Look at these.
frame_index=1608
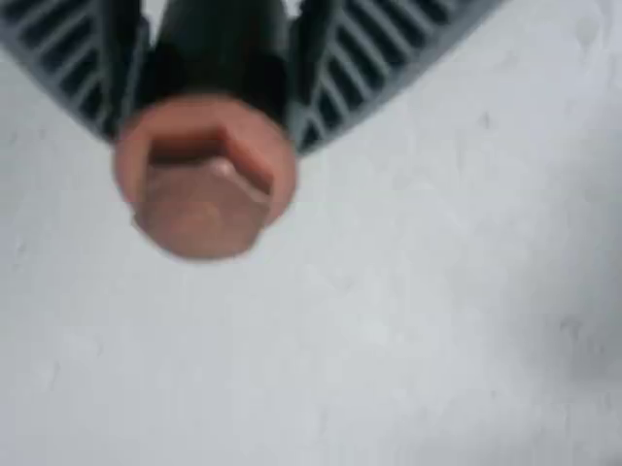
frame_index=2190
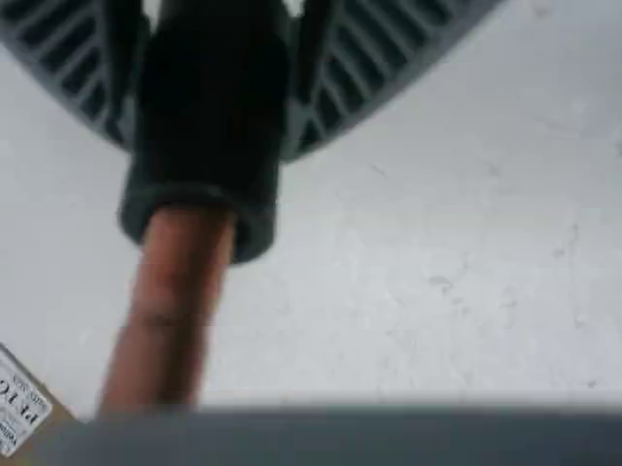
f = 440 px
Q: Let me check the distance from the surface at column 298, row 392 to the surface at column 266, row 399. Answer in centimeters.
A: 1.8 cm
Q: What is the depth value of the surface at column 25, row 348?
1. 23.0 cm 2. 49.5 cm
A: 1
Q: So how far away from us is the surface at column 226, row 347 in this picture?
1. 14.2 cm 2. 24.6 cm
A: 2
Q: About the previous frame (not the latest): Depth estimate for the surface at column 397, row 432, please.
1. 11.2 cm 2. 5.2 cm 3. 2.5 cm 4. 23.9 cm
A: 4
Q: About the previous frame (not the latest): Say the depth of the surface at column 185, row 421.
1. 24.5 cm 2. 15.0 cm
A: 1
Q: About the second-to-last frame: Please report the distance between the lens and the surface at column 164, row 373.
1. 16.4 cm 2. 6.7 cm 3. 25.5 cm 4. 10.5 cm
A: 3
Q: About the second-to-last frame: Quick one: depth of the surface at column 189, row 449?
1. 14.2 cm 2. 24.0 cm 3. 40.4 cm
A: 2
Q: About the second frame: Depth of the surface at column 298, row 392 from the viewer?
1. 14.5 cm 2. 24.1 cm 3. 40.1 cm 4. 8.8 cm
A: 2
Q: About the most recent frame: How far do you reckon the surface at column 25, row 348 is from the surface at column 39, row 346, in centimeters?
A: 0.7 cm
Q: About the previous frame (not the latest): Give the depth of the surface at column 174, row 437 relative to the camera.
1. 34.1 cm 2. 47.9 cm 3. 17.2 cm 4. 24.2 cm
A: 4
